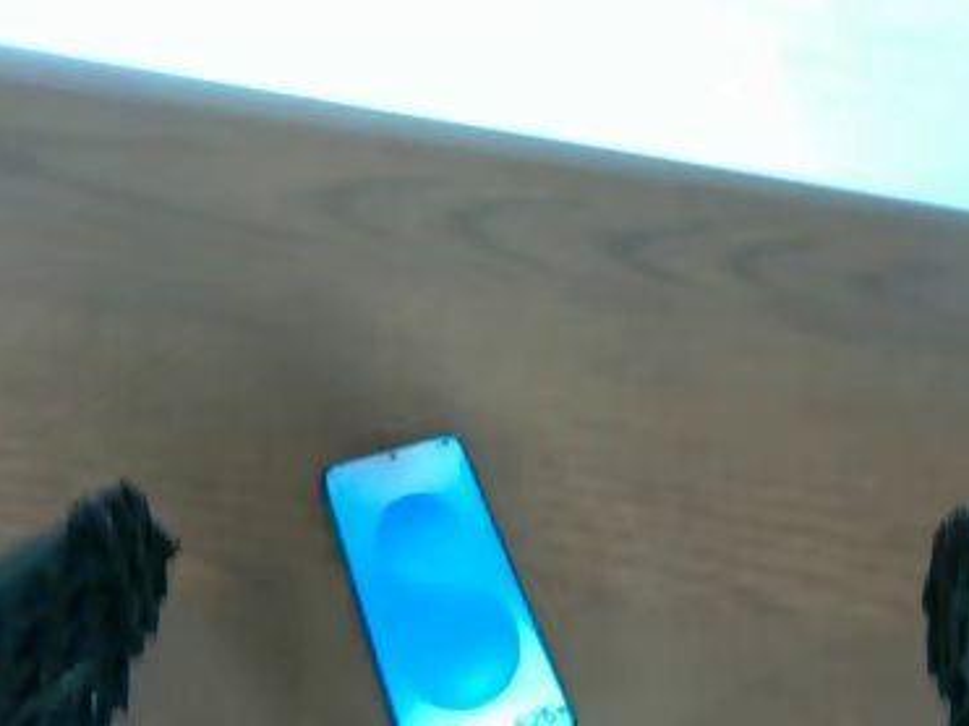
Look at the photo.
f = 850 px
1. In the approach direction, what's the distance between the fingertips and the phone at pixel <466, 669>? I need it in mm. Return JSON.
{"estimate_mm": 181}
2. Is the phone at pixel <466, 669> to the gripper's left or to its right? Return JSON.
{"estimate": "left"}
